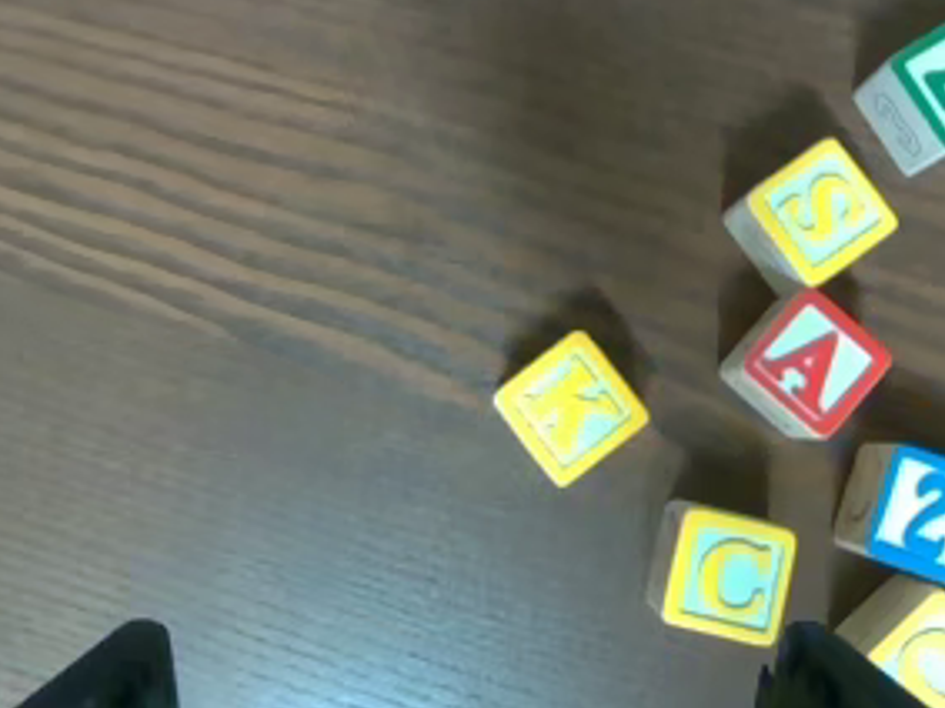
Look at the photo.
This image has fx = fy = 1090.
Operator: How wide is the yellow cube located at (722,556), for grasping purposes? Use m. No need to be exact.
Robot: About 0.03 metres across.
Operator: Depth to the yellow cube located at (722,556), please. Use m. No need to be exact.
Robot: It's about 0.28 metres away.
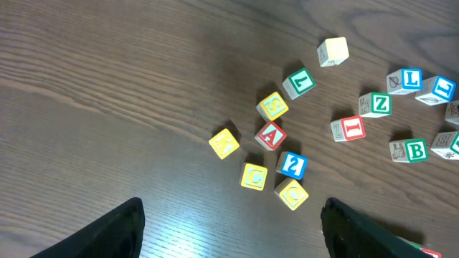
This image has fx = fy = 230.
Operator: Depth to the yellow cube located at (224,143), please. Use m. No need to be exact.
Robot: It's about 0.30 metres away.
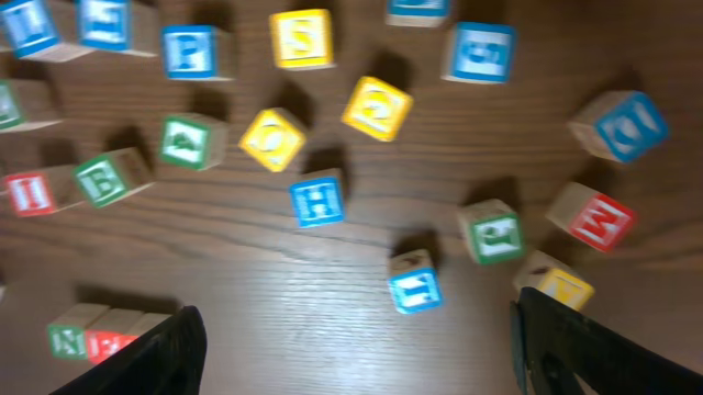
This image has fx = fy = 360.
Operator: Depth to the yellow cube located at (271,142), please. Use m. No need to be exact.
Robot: It's about 0.22 metres away.
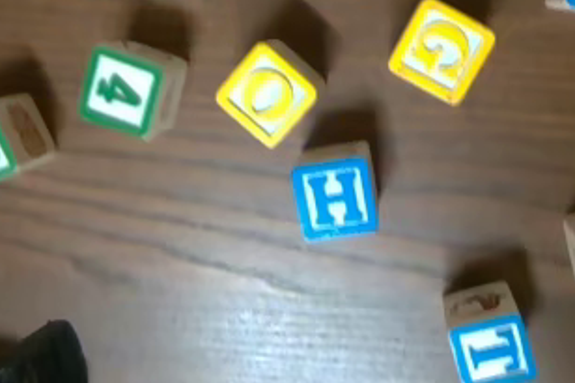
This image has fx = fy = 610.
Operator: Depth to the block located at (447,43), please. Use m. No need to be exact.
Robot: It's about 0.22 metres away.
